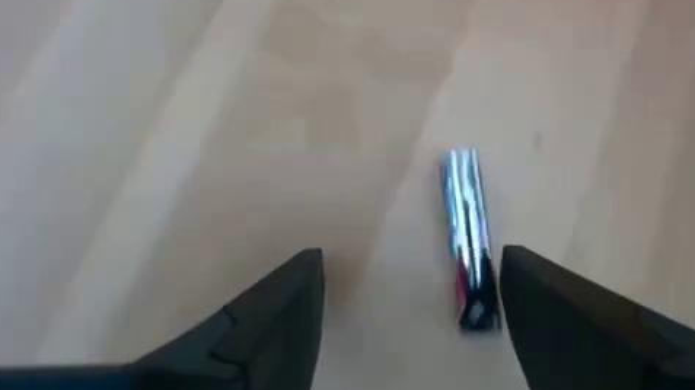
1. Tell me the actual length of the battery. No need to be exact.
Around 5 centimeters, longest side.
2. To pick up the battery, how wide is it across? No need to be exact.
Looks like 1 centimeter.
